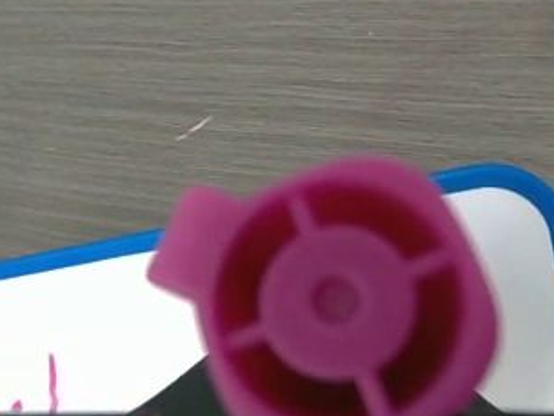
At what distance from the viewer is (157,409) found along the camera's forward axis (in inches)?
3.22

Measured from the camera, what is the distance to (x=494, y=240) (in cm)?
17.4

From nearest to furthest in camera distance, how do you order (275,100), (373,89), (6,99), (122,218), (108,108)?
(373,89)
(275,100)
(122,218)
(108,108)
(6,99)

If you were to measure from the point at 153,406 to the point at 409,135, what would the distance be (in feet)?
0.900

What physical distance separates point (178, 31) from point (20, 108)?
12.5cm

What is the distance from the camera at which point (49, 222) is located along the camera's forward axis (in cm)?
43.8

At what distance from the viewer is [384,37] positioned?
363mm

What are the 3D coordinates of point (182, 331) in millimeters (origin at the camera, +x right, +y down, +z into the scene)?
(-27, 36, 211)

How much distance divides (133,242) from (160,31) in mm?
261

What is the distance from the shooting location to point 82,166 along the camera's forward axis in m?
0.439

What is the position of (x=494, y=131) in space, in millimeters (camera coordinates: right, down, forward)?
(100, -35, 320)

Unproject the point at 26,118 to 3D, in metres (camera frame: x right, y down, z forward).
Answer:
(-0.161, -0.057, 0.475)

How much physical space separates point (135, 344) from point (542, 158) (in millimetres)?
192

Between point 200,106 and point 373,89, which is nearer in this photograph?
point 373,89

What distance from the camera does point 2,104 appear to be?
1.609 feet

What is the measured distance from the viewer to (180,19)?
435 millimetres

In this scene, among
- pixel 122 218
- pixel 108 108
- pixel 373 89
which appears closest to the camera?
pixel 373 89

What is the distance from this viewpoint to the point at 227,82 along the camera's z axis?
0.403 meters

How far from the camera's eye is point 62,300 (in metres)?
0.222

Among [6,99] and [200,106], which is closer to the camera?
[200,106]

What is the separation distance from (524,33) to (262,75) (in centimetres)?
14.1

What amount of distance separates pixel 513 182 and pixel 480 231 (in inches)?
0.58

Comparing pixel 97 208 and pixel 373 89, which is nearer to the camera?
pixel 373 89
